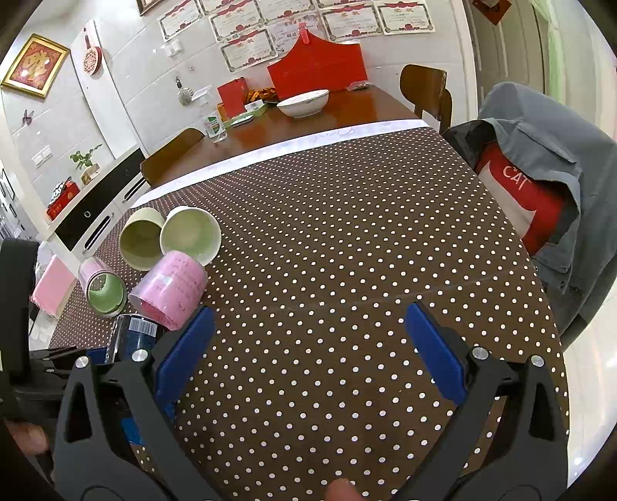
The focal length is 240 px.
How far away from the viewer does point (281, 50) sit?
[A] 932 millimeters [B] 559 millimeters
A

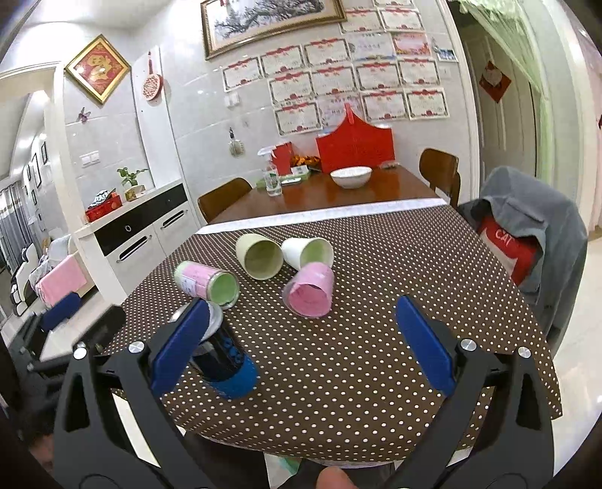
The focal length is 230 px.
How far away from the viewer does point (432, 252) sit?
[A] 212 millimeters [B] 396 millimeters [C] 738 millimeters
B

